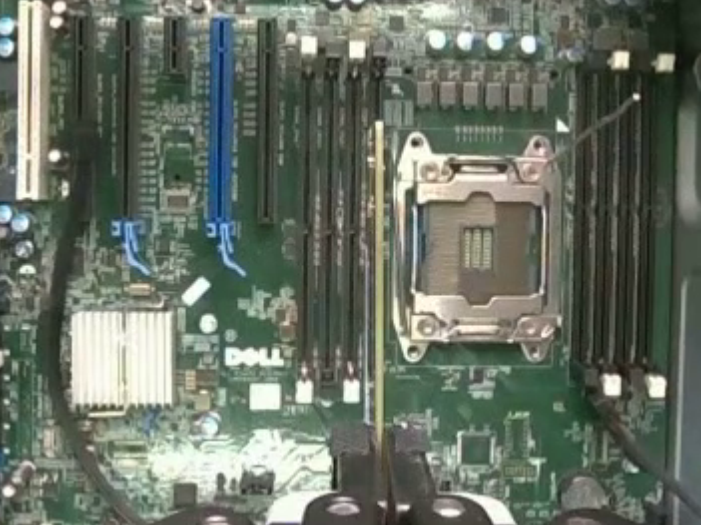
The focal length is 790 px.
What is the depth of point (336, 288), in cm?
35.6
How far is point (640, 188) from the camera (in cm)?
36.1
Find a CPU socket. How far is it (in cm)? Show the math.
Pixel: (478, 216)
Edge pixels: (477, 156), (477, 342)
Size in the image = 342 − 156 = 186 px
Physical size ≈ 8.4 cm
Depth = focal length × physical size ÷ size in the image = 790 × 8.4 ÷ 186 = 35.7 cm
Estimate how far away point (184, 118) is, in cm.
35.5
